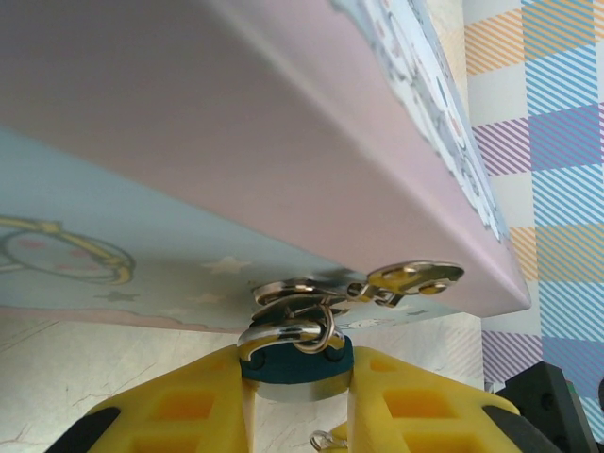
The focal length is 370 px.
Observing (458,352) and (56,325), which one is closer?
(56,325)

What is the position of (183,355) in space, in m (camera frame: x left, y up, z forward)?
(0.042, -0.047, 0.136)

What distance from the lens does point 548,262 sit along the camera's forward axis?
0.578 m

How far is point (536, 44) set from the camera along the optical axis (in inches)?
22.79

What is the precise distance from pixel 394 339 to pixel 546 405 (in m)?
0.151

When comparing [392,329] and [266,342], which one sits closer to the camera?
[266,342]

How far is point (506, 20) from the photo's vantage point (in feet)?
1.970

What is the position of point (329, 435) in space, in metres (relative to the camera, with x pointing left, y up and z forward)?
(-0.012, -0.075, 0.133)

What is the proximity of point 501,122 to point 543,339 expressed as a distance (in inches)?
14.10

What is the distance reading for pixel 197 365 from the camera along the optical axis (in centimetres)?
7.9

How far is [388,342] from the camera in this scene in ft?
0.932

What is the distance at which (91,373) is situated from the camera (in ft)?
0.359

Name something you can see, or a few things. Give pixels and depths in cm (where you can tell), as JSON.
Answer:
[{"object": "small blue padlock", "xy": [298, 365], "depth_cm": 7.7}, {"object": "pale blue tin", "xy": [142, 244]}]

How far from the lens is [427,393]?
7.0cm

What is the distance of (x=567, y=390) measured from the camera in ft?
0.485

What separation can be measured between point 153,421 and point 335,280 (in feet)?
0.137

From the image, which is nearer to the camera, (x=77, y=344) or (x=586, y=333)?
(x=77, y=344)
